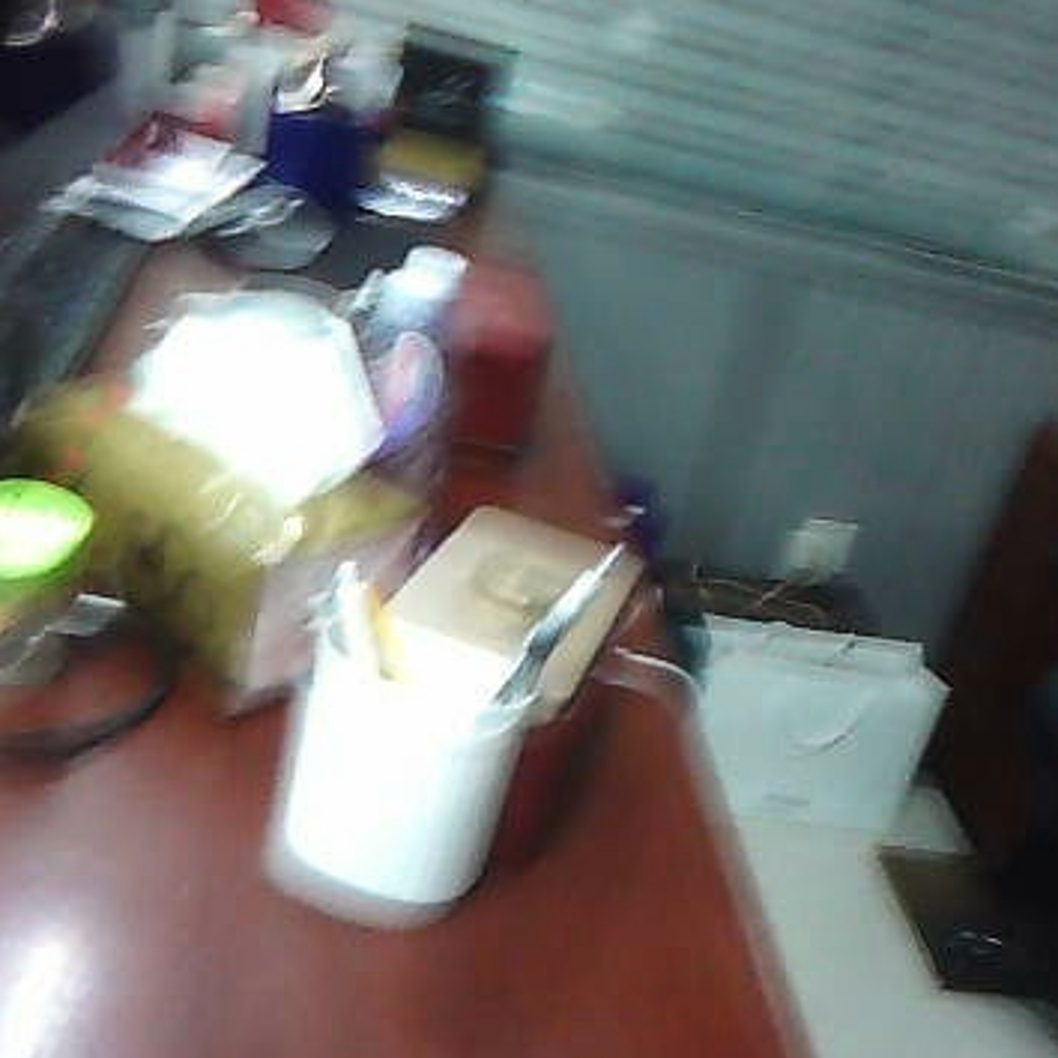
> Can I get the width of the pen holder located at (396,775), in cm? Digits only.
8.8
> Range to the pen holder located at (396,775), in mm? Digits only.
520
